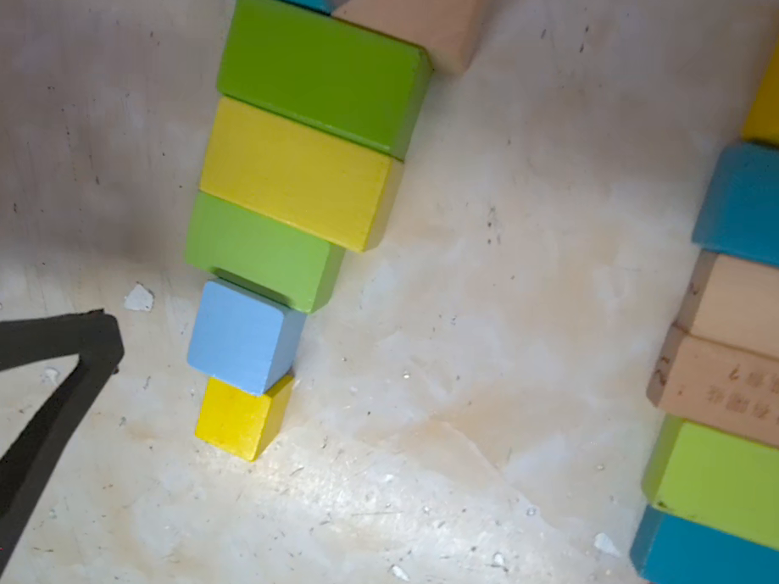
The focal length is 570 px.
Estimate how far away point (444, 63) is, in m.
0.179
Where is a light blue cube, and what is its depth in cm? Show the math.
Location: (243, 340)
Edges: (225, 382), (260, 297)
Size in pixels = √((260 − 225)² + (382 − 297)²) = 92 px
True size ≈ 3.1 cm
Depth = focal length × true size / size in pixels = 570 × 3.1 / 92 = 19.2 cm
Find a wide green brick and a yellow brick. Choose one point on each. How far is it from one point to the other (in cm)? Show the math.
Wide green brick: pixel (311, 68), depth ≈ 17.7 cm
Yellow brick: pixel (294, 174), depth ≈ 18.3 cm
Offset in the image plane ≈ 3.0 cm
Depth offset = 18.3 − 17.7 = 0.6 cm
Total distance = √(offset in the image plane² + depth offset²) = √(3.0² + 0.6²) = 3.1 cm
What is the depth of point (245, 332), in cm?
19.5
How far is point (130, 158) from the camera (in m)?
0.225
